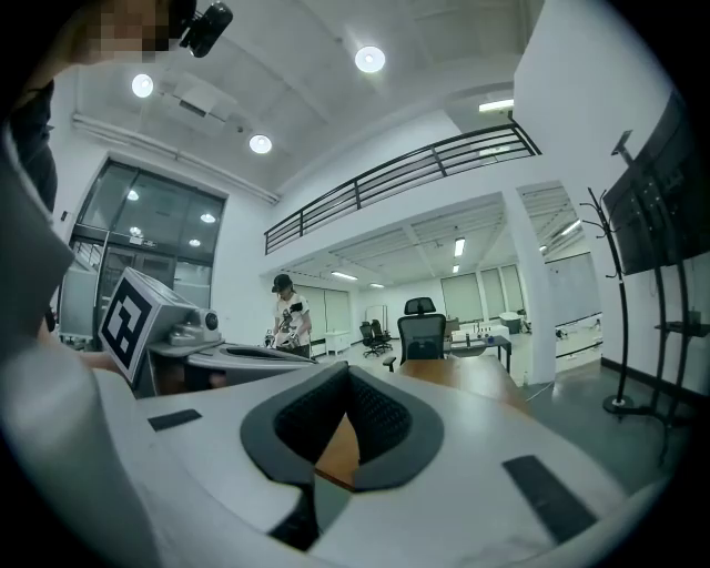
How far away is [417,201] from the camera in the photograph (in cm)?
209.4

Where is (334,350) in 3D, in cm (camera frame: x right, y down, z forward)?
(-62.1, 250.6, 603.9)

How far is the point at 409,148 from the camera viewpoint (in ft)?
8.32

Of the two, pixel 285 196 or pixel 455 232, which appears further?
pixel 285 196

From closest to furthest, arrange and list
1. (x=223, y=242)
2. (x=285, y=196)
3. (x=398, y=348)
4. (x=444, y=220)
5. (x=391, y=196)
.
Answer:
(x=391, y=196) → (x=444, y=220) → (x=223, y=242) → (x=285, y=196) → (x=398, y=348)

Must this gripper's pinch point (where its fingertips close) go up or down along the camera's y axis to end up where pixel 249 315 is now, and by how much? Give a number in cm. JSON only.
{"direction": "down", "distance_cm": 79.9}

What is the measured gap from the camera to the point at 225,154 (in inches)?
128.52

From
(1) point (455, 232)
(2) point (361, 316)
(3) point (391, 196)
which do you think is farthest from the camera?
(2) point (361, 316)

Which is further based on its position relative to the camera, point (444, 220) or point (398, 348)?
point (398, 348)

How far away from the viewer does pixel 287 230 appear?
398.4cm

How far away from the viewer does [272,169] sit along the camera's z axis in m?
4.23

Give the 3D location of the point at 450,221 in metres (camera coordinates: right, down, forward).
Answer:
(1.809, -1.127, 2.675)

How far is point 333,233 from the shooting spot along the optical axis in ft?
9.50

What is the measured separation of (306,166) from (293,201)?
0.99 meters

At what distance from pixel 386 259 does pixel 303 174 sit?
10.658ft

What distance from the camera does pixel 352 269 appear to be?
4839 mm

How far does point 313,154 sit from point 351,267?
10.679 ft

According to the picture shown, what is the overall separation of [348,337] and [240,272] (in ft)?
15.28

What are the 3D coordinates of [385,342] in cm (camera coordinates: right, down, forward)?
(122.1, 208.5, 568.8)

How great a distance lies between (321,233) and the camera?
3.06 meters

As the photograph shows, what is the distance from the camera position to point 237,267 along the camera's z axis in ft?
12.85

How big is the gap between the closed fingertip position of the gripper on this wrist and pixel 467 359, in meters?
1.11

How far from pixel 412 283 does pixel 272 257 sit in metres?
4.89

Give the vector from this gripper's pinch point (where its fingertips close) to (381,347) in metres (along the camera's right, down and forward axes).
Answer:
(1.069, 2.225, 5.555)

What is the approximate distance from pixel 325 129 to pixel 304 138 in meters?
0.61

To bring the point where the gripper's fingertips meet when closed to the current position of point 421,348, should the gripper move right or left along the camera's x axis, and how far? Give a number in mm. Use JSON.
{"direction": "right", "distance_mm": 726}

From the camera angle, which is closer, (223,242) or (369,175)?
(369,175)
